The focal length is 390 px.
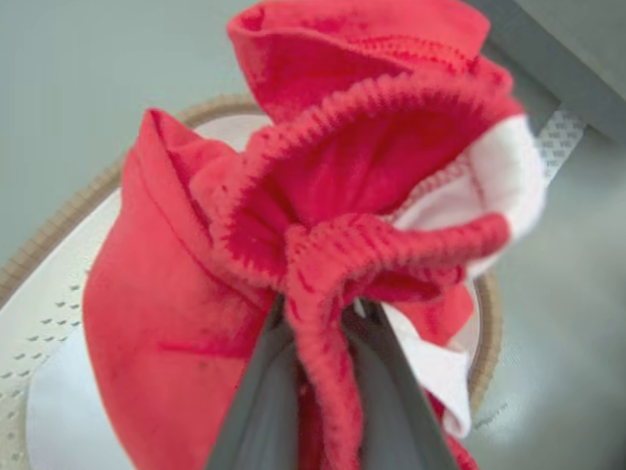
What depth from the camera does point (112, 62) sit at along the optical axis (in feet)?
1.296

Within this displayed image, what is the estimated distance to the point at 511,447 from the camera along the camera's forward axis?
353mm

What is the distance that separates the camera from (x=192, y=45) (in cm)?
40.8

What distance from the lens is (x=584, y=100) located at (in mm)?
351

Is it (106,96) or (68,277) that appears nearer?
(68,277)

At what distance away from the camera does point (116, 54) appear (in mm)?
397

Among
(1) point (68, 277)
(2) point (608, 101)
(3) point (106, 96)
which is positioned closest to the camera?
(1) point (68, 277)

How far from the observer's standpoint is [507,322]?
1.239 feet

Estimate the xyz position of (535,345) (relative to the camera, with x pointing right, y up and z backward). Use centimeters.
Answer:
(22.0, -10.9, -37.6)

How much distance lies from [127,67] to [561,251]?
0.487 m

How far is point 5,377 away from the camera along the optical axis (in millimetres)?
231

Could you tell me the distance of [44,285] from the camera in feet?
0.738

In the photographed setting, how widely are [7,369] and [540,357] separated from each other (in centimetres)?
43.5

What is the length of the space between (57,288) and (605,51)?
428 millimetres

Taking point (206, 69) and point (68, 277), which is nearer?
point (68, 277)

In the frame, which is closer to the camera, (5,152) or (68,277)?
(68,277)

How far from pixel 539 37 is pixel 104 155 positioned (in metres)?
0.411

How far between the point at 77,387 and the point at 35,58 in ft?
1.088

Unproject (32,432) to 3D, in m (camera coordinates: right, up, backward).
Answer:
(-0.187, -0.131, -0.252)

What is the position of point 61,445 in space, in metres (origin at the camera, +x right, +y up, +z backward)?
(-0.171, -0.143, -0.258)

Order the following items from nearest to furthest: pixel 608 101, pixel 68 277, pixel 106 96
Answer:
pixel 68 277, pixel 608 101, pixel 106 96

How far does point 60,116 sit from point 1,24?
0.129 metres

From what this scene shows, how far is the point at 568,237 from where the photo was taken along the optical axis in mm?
403
